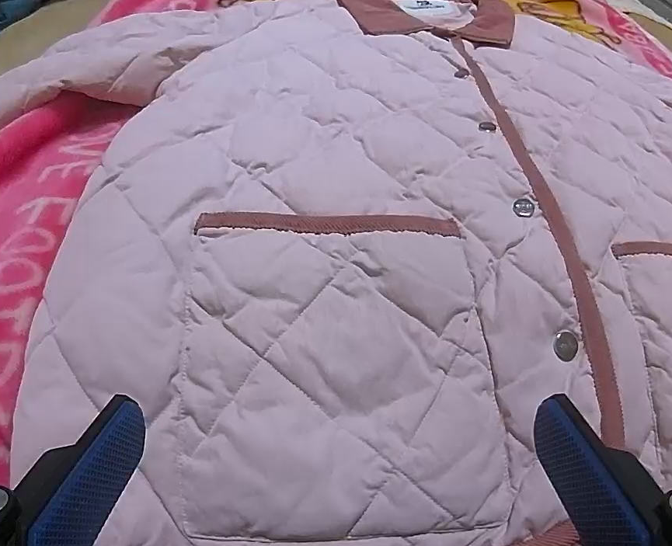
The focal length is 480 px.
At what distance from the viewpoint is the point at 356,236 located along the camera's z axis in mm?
253

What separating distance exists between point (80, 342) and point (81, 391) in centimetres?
2.5

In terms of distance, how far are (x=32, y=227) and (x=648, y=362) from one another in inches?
15.43

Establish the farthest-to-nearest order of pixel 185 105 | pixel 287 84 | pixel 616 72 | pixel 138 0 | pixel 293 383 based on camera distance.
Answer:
1. pixel 138 0
2. pixel 616 72
3. pixel 287 84
4. pixel 185 105
5. pixel 293 383

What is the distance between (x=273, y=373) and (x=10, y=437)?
0.502 ft

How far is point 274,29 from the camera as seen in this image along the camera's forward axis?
0.458 metres

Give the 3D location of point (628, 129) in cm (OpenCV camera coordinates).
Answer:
(27.9, -13.7, 38.2)

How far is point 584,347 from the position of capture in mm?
229

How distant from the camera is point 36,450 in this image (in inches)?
6.82

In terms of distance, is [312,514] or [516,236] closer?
[312,514]

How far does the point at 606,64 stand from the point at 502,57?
0.487 feet

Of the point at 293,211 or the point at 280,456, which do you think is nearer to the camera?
the point at 280,456

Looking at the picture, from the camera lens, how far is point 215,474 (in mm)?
188

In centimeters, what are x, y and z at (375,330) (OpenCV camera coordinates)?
(1.9, 2.7, 22.5)

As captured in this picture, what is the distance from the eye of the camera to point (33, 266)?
10.26 inches

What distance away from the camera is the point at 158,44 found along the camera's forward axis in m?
0.394

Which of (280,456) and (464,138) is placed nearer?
(280,456)

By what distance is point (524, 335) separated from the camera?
0.232 m

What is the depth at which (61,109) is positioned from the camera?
1.179 ft

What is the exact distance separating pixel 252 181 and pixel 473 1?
1.672 ft

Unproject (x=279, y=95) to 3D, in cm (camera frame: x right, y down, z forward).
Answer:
(-4.6, -14.3, 36.7)

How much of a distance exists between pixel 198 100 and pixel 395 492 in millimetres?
306

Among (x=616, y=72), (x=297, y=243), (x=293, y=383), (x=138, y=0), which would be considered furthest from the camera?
(x=138, y=0)
